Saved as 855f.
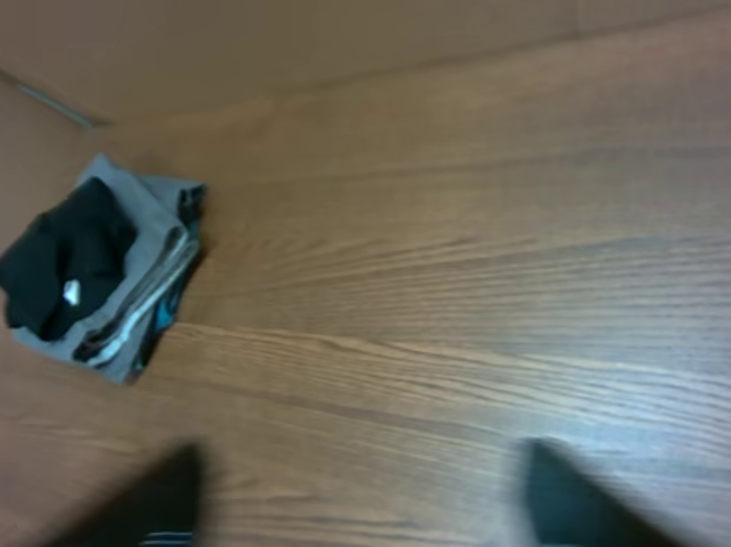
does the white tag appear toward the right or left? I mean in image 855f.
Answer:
Left
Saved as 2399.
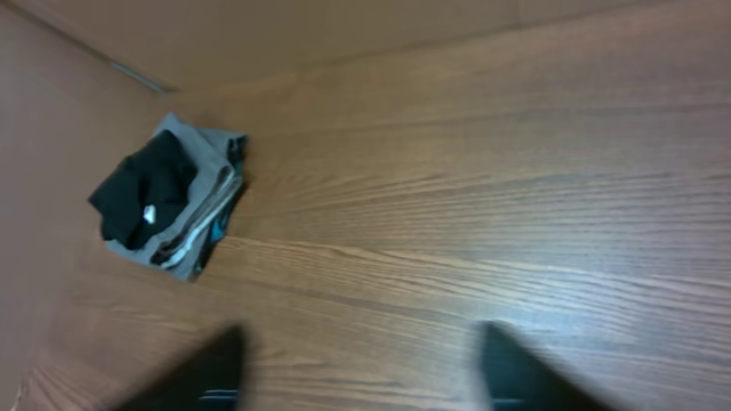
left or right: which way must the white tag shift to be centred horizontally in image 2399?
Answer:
Right
